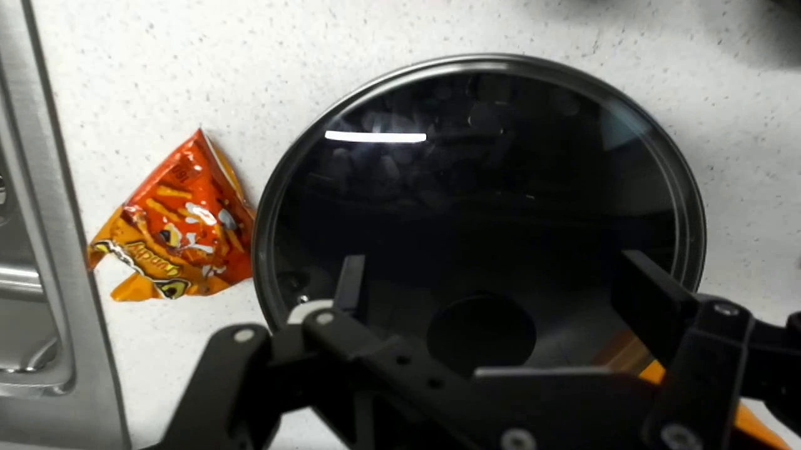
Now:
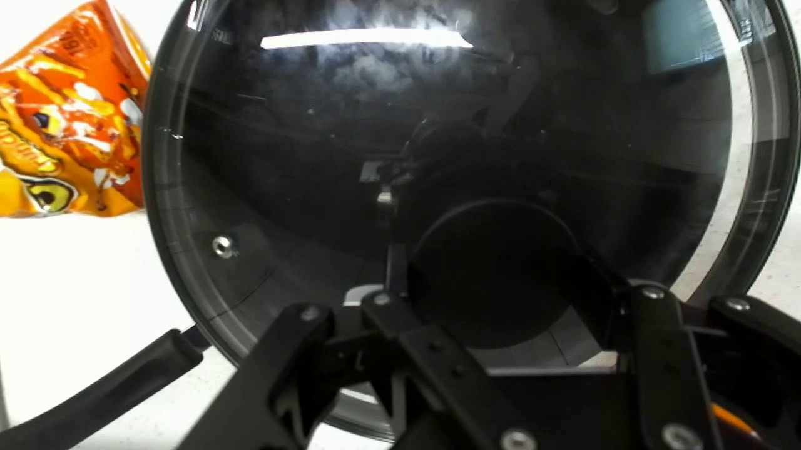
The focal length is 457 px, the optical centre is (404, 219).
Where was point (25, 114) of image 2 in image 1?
[154, 233]
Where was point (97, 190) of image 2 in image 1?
[204, 279]
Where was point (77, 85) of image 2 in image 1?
[187, 204]
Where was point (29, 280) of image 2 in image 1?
[143, 329]
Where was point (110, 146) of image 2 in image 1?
[212, 248]
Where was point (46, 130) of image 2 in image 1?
[169, 243]
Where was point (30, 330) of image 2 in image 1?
[144, 365]
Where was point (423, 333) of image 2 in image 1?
on the gripper
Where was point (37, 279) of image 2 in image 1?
[149, 328]
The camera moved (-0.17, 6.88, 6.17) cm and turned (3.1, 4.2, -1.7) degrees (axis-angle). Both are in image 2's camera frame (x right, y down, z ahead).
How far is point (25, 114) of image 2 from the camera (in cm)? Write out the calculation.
Same point in image 1: (154, 233)
Lens distortion: small
Corrected for the turn = (154, 233) rotated by (-3.1, -4.2, 1.7) degrees = (107, 251)
Parallax in y = 251 - 114 = 137 px
Pixels from centre = 251 - 219 = 32 px
Depth = (focal length · move down - pixels from centre · move ahead) / parallax = (457 · 6.88 - 32 · 6.17) / 137 = (3144.16 - 197.44) / 137 = 2946.72 / 137 = 21.5 cm
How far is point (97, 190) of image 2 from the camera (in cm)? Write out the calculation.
Same point in image 1: (204, 279)
Lens distortion: small
Corrected for the turn = (204, 279) rotated by (-3.1, -4.2, 1.7) degrees = (159, 300)
Parallax in y = 300 - 190 = 110 px
Pixels from centre = 300 - 219 = 81 px
Depth = (focal length · move down - pixels from centre · move ahead) / parallax = (457 · 6.88 - 81 · 6.17) / 110 = (3144.16 - 499.77) / 110 = 2644.39 / 110 = 24.0 cm
